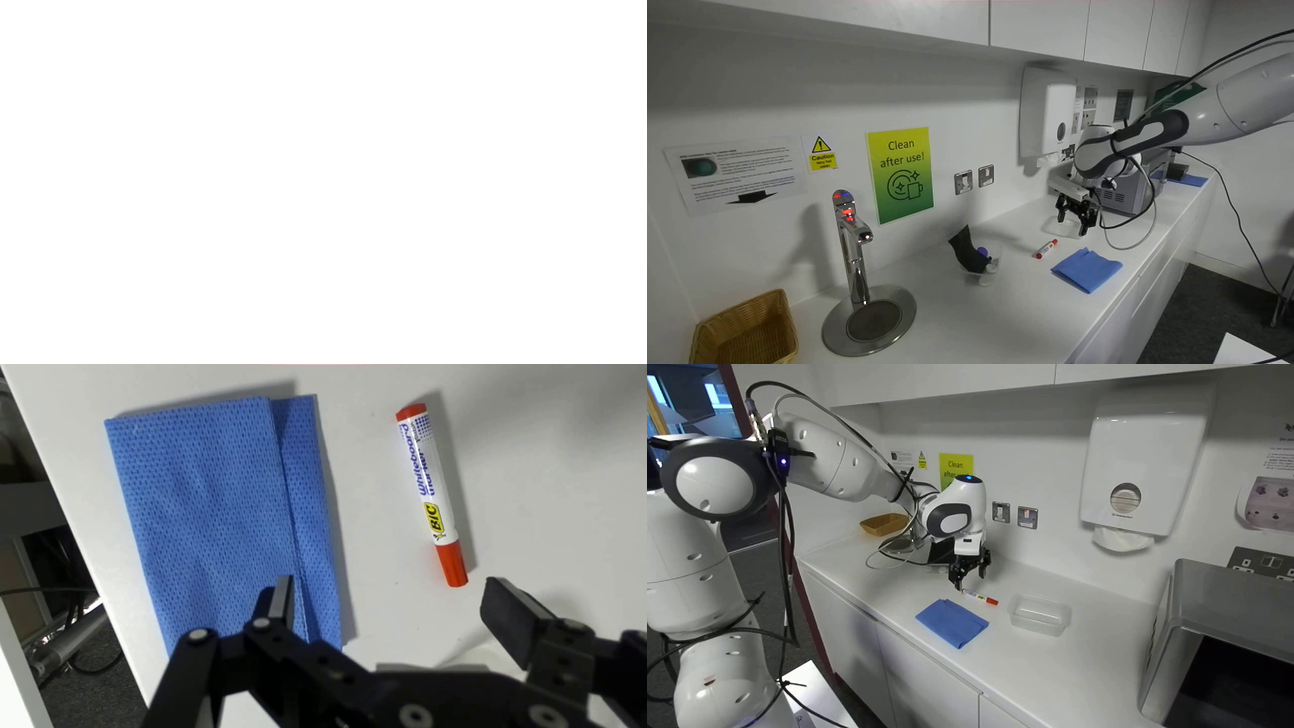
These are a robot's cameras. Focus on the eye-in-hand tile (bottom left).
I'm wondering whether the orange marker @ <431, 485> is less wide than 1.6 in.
Yes.
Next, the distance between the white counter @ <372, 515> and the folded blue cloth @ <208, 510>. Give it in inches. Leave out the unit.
4.6
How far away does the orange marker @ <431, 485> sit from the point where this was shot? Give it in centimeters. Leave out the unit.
25.4
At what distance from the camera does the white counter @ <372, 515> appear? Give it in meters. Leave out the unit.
0.274
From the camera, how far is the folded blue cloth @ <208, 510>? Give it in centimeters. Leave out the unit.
25.5
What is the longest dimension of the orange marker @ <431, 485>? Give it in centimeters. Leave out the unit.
13.6
